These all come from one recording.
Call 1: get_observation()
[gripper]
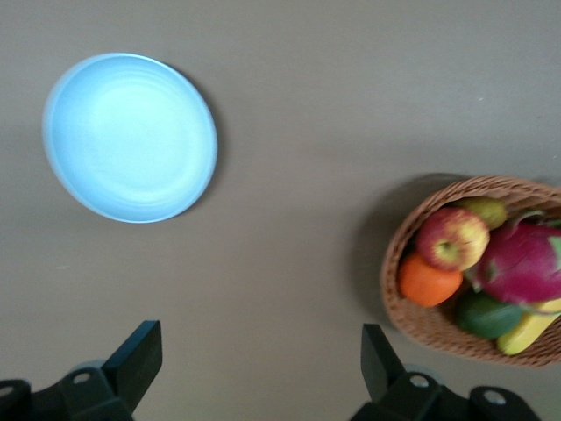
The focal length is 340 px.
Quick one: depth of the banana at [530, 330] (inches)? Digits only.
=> 17.5
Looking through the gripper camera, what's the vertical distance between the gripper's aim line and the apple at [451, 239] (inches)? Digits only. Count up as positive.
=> +0.7
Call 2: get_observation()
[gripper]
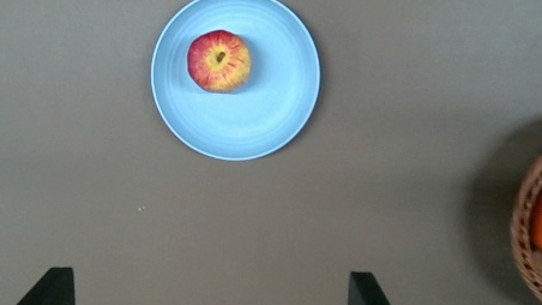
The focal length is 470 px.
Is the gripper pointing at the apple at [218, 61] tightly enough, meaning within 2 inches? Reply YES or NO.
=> NO.
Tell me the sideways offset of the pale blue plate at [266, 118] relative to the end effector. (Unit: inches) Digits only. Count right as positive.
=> +1.6
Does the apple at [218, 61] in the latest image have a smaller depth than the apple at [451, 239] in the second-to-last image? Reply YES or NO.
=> NO.
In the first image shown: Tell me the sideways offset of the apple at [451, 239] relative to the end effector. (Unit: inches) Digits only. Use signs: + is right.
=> +7.5
